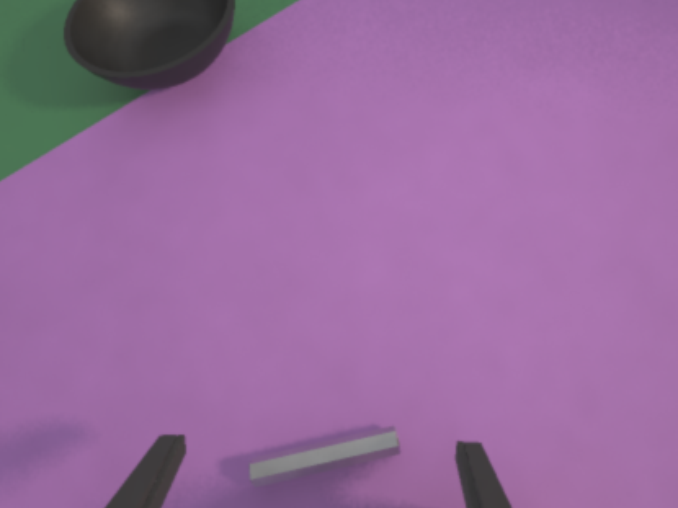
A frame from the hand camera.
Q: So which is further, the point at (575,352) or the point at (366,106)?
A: point at (366,106)
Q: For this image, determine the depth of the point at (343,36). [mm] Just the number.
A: 255
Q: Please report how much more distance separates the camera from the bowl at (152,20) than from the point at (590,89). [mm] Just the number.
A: 47
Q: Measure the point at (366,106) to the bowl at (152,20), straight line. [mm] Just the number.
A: 124
